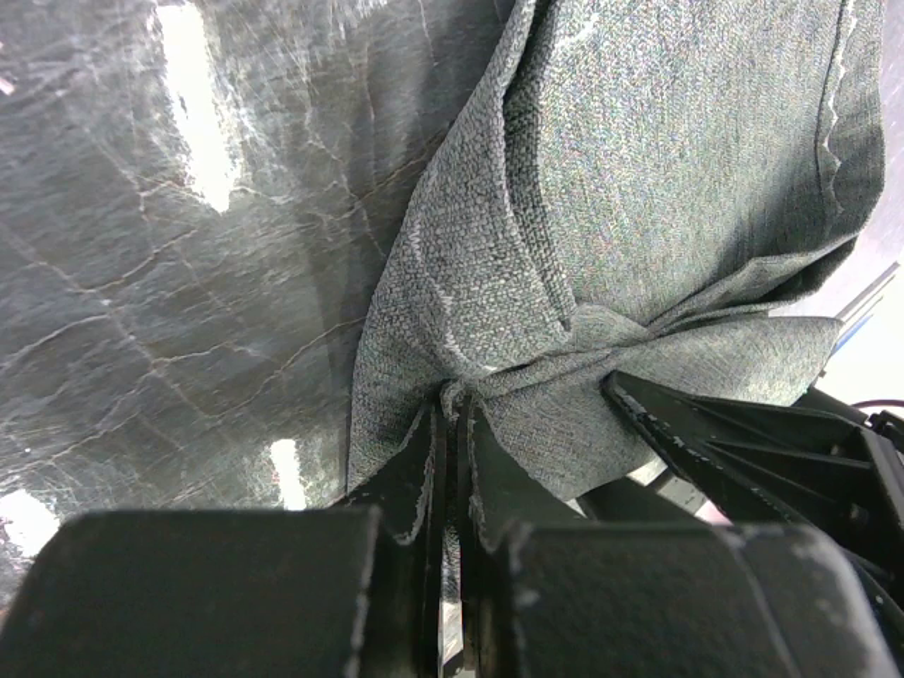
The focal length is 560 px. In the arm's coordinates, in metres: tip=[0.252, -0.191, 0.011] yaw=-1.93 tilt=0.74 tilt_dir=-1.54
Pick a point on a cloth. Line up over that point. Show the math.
Cloth: at (654, 173)
Where the gripper would land: (439, 398)
Gap right in the image: about 0.087 m
Gap up in the image: about 0.044 m
Image right, in the arm's axes = (cos(yaw), sin(yaw)) = (cos(-1.93), sin(-1.93)) = (-0.352, -0.936)
Image up, in the arm's axes = (-sin(yaw), cos(yaw)) = (0.936, -0.352)
Move = gap right * image right + gap up * image up = 0.087 * (-0.352, -0.936) + 0.044 * (0.936, -0.352) = (0.011, -0.097) m
Goal = tip + move = (0.252, -0.191) + (0.011, -0.097) = (0.263, -0.288) m
Distance to move = sqrt(0.011^2 + (-0.097)^2) = 0.098 m
Lined up already (within 0.02 m)? 0.098 >= 0.02, so no
